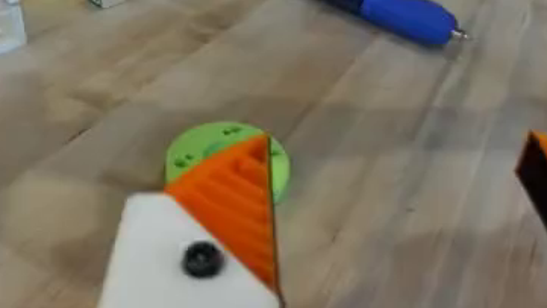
Judge whether the lime-green disc at (200, 141) lies more than 100 centimetres away from the camera. True or false?

False

whether the surface at (325, 96) is farther from the viewer than the blue screwdriver at (376, 2)
True or false?

False

The surface at (359, 5) is it farther from camera than the surface at (138, 123)? True or false?

True

Find the depth of the surface at (438, 258). Use cm. Roughly is fine. Don't use digits.

Thirty-seven centimetres

